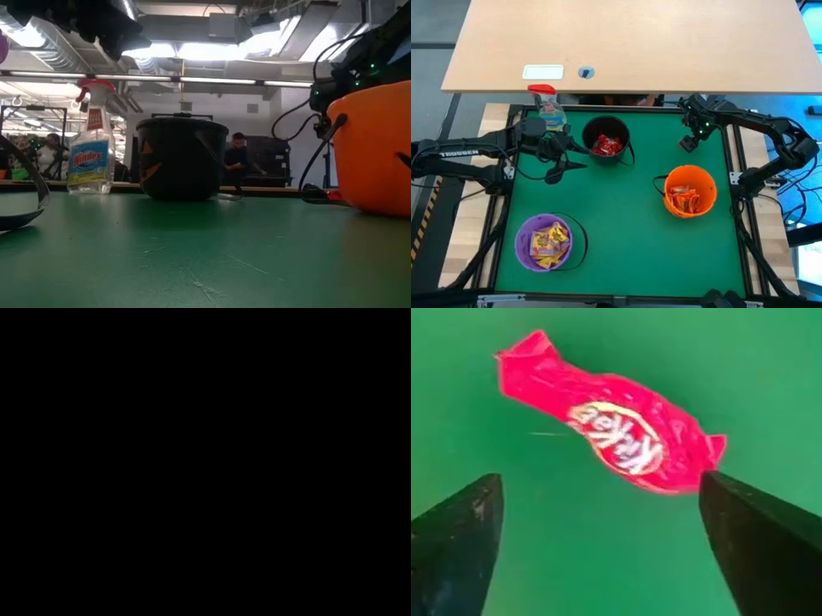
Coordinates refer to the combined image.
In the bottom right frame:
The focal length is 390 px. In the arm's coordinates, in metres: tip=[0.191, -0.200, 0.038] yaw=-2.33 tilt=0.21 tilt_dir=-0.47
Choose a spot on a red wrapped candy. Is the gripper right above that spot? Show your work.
Red wrapped candy: pixel (606, 431)
Where the gripper would land: (596, 457)
Offset right in the image ≈ 0.003 m
Offset up in the image ≈ 0.014 m
Image right, in the arm's axes = (cos(yaw), sin(yaw)) = (cos(-2.33), sin(-2.33)) = (-0.688, -0.725)
Image up, in the arm's axes = (-sin(yaw), cos(yaw)) = (0.725, -0.688)
Move = offset right × image right + offset up × image up = 0.003 × (-0.688, -0.725) + 0.014 × (0.725, -0.688) = (0.008, -0.012) m
Target = tip + move = (0.191, -0.200) + (0.008, -0.012) = (0.199, -0.212) m
Length of the move = √(0.008² + (-0.012)²) = 0.014 m
Lined up (within 0.02 m)? 0.014 < 0.02, so yes
